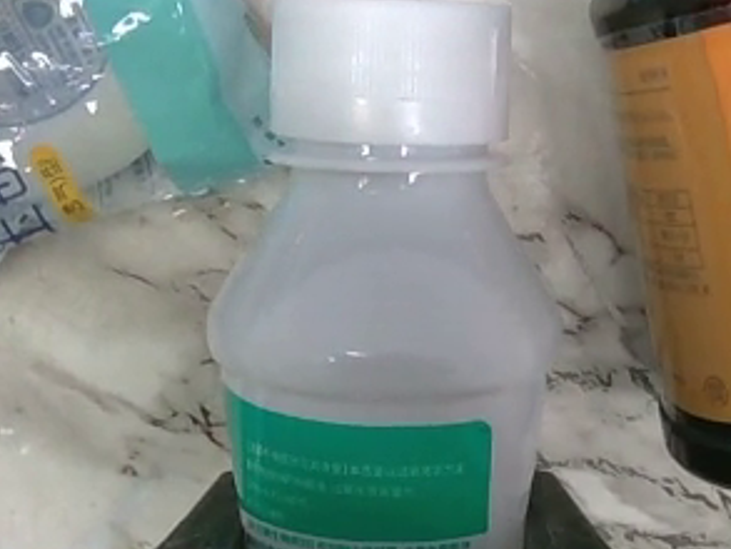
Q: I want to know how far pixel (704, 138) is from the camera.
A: approximately 10.7 cm
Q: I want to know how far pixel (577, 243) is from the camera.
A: approximately 15.0 cm
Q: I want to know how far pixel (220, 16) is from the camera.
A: approximately 12.5 cm
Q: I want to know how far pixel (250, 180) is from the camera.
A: approximately 14.7 cm
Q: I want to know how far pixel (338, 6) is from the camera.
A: approximately 10.9 cm
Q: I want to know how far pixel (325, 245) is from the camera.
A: approximately 11.1 cm
